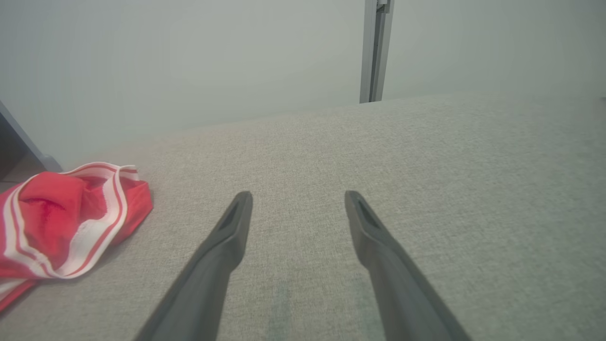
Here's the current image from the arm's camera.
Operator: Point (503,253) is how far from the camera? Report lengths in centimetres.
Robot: 14.3 cm
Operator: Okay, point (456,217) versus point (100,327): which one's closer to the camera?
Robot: Point (100,327)
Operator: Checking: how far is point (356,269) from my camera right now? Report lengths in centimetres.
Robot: 14.5 cm
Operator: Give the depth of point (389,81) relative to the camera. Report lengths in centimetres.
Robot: 65.8 cm
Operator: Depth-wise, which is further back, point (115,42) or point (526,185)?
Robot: Point (115,42)
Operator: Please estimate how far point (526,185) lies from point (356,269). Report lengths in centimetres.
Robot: 16.2 cm
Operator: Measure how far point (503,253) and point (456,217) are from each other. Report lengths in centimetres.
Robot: 3.4 cm
